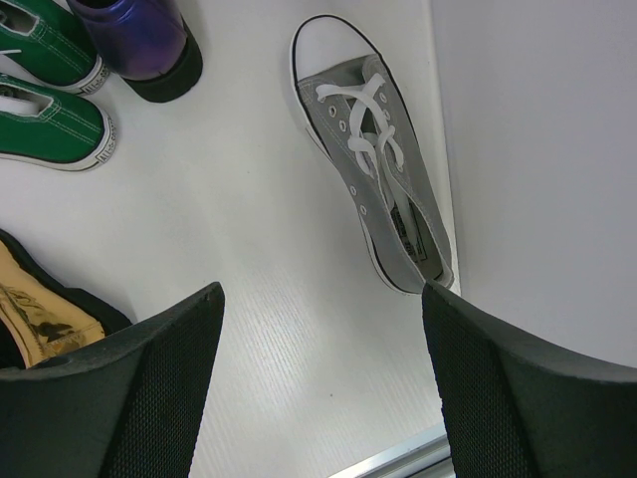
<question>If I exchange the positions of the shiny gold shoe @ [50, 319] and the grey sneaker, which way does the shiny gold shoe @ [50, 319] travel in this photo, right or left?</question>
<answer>right</answer>
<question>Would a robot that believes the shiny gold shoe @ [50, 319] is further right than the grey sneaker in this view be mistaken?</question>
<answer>yes</answer>
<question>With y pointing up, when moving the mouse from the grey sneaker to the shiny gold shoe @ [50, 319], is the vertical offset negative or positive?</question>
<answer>negative</answer>
